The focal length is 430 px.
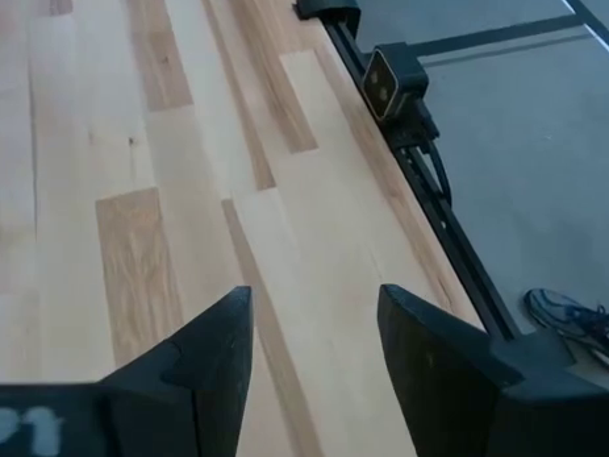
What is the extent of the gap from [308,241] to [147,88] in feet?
0.657

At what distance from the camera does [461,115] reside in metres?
1.510

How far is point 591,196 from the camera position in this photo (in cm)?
138.6

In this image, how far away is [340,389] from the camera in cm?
26.2

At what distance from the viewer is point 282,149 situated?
34.3cm

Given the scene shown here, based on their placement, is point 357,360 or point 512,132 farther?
point 512,132

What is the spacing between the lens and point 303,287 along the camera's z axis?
0.952 feet

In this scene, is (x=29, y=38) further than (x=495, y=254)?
No

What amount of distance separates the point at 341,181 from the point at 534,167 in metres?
1.318

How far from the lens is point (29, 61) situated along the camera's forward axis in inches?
14.64

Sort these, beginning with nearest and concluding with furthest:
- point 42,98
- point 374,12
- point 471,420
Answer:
point 471,420
point 42,98
point 374,12

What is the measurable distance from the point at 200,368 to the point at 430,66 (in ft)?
5.709

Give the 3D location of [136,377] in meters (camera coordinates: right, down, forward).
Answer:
(-0.024, 0.021, 0.060)

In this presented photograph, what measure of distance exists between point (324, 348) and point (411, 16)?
179.2 cm

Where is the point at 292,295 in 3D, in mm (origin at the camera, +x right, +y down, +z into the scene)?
(-8, 45, 287)

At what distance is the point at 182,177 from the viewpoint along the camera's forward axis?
325 millimetres

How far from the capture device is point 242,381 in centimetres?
8.8

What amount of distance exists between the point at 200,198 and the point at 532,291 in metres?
1.132

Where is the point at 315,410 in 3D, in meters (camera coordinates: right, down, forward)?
(0.006, 0.109, 0.255)

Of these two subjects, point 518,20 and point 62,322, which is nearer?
point 62,322

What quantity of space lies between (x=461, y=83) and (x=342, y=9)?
51.73 inches

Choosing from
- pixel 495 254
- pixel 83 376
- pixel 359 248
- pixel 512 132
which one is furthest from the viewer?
pixel 512 132

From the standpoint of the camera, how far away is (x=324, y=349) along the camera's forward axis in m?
0.272
